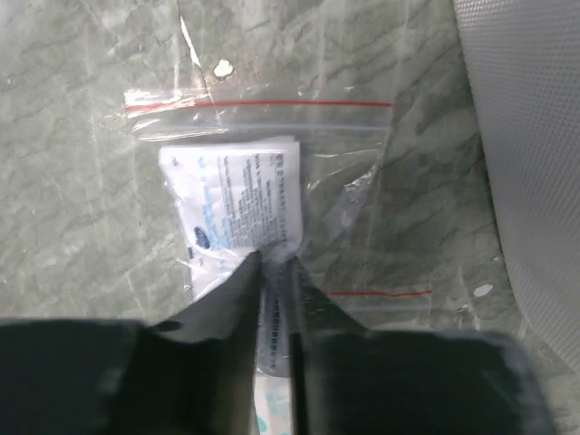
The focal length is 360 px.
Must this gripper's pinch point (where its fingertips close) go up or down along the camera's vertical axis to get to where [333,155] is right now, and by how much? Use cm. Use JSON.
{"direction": "up", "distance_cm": 4.3}

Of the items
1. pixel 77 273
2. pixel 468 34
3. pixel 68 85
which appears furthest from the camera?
pixel 77 273

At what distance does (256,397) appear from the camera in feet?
0.576

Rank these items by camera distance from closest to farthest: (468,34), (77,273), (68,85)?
(468,34) < (68,85) < (77,273)

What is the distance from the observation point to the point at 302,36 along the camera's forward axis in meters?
0.127

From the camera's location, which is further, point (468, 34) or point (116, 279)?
point (116, 279)

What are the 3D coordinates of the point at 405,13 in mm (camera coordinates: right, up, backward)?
(41, 73, -123)

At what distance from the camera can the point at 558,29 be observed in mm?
77

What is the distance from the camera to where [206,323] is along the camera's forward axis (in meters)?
0.081

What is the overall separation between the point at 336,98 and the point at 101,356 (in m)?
0.119

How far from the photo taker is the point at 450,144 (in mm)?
137

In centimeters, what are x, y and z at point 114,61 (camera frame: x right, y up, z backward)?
(-6.6, 6.0, -13.3)

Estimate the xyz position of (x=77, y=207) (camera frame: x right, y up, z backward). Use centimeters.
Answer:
(-9.2, 0.6, -15.3)

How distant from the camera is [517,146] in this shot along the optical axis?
106 mm

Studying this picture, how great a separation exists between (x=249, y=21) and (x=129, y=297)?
0.130 meters

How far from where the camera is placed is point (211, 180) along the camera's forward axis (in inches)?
5.31

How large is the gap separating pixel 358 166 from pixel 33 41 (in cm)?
13.2

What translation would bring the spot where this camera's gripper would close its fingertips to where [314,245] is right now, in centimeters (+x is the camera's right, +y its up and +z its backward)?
(1.7, 0.7, -0.3)

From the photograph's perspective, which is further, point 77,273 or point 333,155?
point 77,273

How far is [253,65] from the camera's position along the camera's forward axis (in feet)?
0.430

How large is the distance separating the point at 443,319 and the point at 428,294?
0.016 meters

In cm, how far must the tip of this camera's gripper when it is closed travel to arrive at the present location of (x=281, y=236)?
1.2

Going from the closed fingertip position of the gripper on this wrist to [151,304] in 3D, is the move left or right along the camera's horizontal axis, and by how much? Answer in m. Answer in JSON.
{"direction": "left", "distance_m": 0.059}

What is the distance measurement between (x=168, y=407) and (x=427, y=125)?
125mm

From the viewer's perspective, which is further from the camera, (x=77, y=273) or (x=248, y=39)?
(x=77, y=273)

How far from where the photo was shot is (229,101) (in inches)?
5.34

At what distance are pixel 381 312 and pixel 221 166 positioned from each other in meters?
0.095
